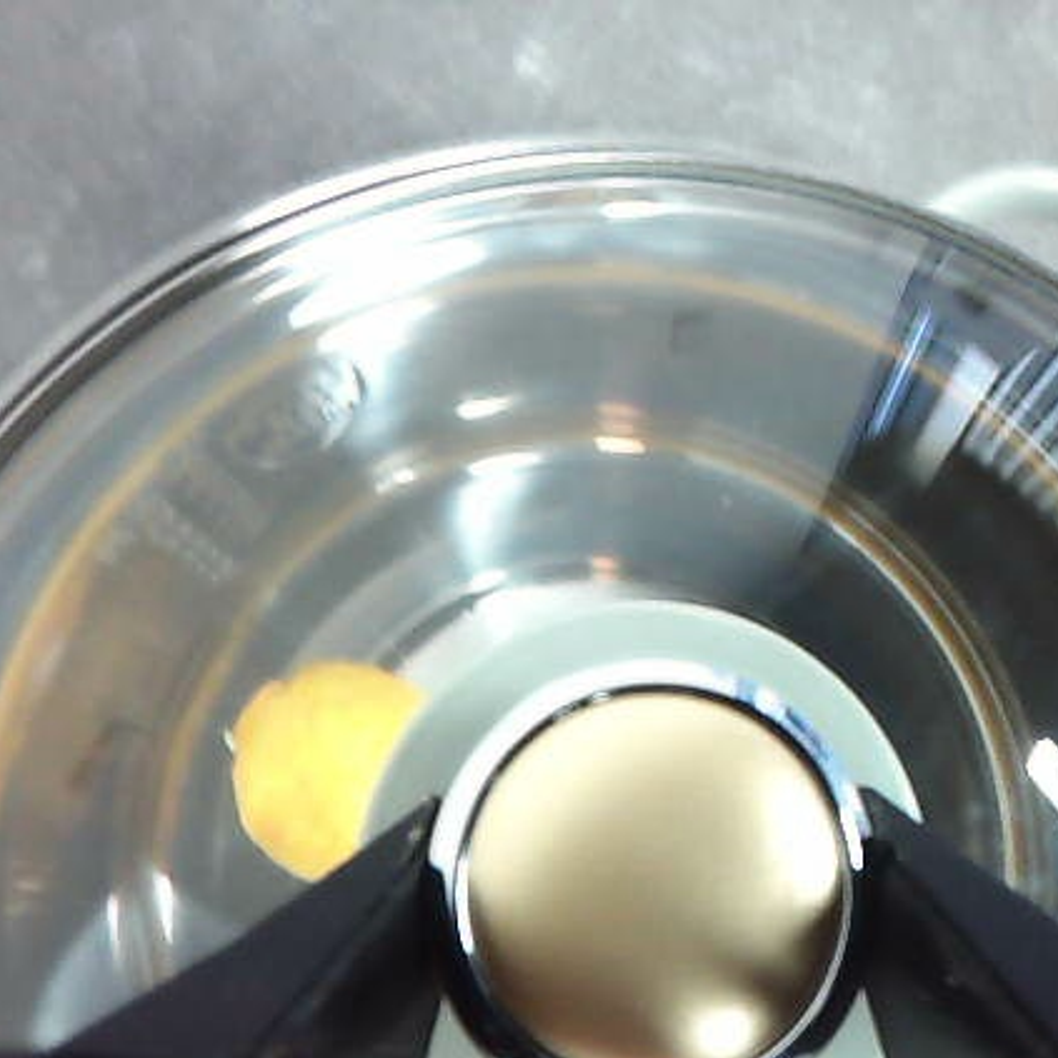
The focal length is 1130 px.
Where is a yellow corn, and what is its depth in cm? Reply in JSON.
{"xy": [321, 764], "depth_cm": 23.0}
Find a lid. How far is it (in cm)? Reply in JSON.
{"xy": [659, 326], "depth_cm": 19.4}
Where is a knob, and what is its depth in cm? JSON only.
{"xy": [646, 889], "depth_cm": 10.5}
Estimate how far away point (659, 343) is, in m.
0.197
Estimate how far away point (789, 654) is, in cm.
12.4
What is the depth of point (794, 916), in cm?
10.5
